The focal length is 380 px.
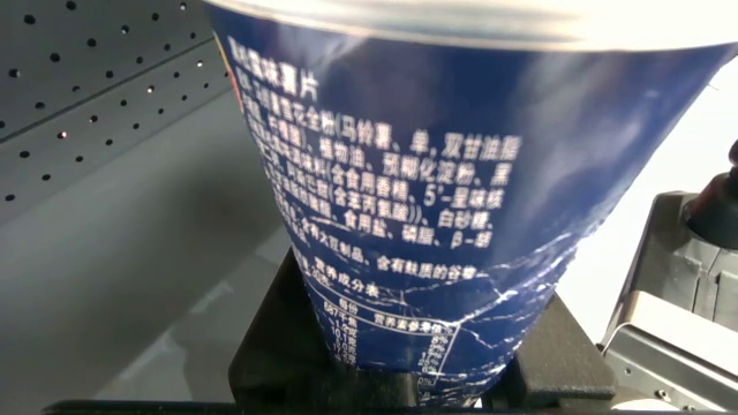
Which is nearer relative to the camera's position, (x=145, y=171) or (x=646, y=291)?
(x=145, y=171)

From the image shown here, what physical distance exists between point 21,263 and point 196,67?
203mm

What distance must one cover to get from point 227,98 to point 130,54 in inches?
3.75

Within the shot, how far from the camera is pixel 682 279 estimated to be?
1.485ft

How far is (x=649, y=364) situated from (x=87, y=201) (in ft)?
1.888

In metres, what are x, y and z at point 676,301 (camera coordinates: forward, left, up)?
(0.435, -0.360, -0.105)

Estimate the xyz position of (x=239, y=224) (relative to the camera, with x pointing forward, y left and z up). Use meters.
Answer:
(0.286, 0.099, -0.009)

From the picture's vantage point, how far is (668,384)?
0.406 metres

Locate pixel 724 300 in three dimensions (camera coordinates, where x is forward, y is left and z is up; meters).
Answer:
(0.430, -0.411, -0.102)

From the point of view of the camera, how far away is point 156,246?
0.273 meters

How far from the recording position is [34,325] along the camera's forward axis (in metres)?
0.229

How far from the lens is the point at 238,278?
258 mm

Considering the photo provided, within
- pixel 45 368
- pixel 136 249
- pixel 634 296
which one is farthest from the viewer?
pixel 634 296

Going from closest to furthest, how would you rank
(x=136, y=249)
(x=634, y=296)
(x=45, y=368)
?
(x=45, y=368) < (x=136, y=249) < (x=634, y=296)

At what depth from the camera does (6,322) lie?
0.753 ft

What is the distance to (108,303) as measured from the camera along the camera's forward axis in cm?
24.2

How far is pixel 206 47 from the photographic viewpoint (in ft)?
1.100

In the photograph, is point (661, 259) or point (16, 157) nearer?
point (16, 157)

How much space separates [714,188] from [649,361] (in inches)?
9.27

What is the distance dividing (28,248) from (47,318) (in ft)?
0.204

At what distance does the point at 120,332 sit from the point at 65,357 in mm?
30

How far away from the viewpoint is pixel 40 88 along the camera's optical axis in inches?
9.68

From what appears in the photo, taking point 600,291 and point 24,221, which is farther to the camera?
point 600,291
